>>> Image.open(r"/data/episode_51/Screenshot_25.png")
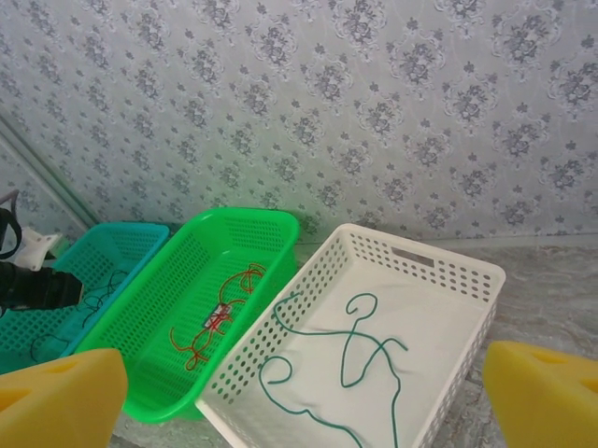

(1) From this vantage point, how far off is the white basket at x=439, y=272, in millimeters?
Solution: 507
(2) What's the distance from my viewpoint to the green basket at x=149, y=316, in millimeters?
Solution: 647
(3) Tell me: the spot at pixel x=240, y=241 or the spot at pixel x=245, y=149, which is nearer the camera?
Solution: spot at pixel x=245, y=149
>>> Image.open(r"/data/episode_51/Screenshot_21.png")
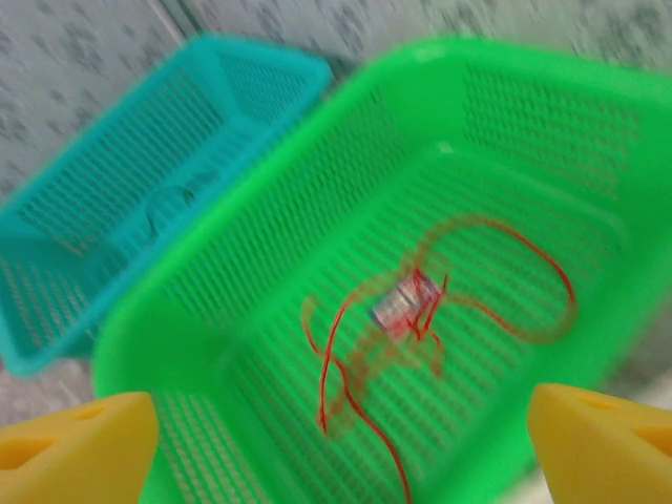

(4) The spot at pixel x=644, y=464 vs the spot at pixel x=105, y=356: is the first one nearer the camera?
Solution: Yes.
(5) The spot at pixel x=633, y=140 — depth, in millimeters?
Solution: 250
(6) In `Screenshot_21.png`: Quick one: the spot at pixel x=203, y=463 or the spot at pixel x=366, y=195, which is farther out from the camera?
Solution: spot at pixel x=366, y=195
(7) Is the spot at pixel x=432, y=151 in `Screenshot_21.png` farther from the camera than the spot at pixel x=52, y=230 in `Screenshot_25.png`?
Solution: No.
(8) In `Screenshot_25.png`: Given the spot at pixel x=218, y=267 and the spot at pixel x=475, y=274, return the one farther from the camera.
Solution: spot at pixel x=218, y=267
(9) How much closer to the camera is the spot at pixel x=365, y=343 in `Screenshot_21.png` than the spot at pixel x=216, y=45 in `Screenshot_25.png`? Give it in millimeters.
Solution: 192
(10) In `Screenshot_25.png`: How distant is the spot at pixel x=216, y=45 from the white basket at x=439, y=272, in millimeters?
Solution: 443
